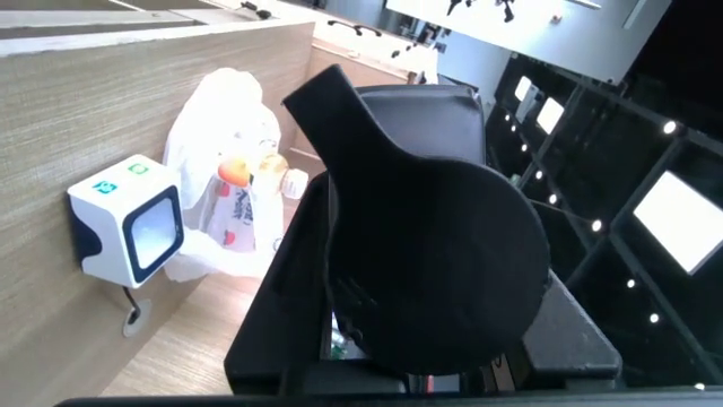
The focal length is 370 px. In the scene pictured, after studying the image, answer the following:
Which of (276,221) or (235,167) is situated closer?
(235,167)

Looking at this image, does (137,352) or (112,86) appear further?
(137,352)

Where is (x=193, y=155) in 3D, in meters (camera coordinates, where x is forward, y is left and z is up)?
(0.444, 0.201, 0.057)

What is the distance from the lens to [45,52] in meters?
0.280

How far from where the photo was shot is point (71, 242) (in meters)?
0.382

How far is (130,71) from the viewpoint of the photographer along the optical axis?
36.9 centimetres

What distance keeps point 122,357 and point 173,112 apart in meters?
0.372

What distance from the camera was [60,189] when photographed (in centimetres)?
34.1

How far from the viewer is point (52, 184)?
0.332m

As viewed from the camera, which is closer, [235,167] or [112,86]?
[112,86]

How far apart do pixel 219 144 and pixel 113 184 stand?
133 millimetres

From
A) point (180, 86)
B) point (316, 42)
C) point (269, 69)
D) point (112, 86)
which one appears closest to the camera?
point (112, 86)

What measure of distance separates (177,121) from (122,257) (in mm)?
175

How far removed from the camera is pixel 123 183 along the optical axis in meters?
0.371

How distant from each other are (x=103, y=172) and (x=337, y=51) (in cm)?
64.8

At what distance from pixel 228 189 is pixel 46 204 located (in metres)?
0.307

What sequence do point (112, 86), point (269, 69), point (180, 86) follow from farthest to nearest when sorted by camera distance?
point (269, 69) → point (180, 86) → point (112, 86)

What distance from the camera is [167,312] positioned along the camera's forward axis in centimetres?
63.0

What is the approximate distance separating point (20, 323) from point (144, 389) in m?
0.210

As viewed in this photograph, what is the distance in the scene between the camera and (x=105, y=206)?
345 millimetres

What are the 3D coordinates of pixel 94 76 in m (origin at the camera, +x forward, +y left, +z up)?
(0.329, 0.239, 0.113)

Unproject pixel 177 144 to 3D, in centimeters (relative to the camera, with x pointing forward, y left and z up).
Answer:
(44.1, 21.9, 7.0)

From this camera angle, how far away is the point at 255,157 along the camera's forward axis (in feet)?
1.544
